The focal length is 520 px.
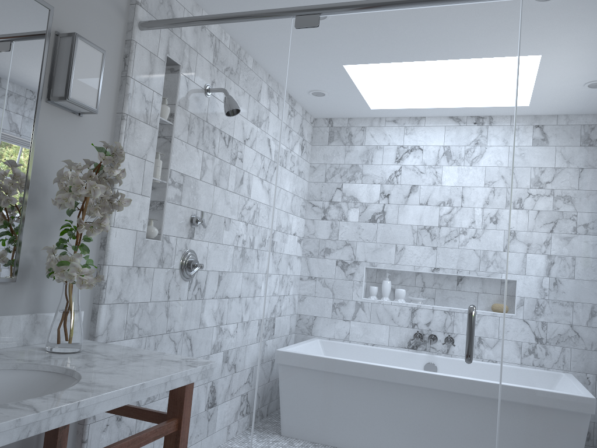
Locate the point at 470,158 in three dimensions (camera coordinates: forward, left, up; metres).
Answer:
(6.38, -2.12, 0.81)

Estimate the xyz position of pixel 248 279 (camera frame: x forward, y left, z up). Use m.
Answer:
(5.47, 0.53, -0.58)

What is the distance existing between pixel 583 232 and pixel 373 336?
103 inches

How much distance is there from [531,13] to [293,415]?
4874 millimetres

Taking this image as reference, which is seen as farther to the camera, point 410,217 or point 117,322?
point 410,217

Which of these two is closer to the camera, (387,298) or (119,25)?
(119,25)

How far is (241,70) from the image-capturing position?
6472mm

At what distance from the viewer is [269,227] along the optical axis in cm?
596

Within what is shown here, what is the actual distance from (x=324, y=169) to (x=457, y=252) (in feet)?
6.70

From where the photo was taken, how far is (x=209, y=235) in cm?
538

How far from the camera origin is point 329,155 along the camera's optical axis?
6896 mm

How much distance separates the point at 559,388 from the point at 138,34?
485 centimetres

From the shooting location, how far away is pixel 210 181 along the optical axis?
567 cm

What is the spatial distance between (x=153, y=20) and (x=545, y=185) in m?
5.15

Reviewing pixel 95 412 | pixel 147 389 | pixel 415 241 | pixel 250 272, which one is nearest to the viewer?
pixel 95 412

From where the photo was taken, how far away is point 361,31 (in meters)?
6.10

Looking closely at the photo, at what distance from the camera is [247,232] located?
5.69 m

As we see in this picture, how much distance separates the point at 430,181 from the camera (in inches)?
250

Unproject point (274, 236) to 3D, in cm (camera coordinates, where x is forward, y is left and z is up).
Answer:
(598, 28, -14)

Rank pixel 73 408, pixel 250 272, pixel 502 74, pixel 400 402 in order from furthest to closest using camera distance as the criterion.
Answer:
pixel 502 74
pixel 250 272
pixel 400 402
pixel 73 408

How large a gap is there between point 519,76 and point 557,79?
2.00 ft

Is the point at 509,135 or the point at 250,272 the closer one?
the point at 250,272

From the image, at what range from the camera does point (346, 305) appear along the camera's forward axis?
5876 millimetres
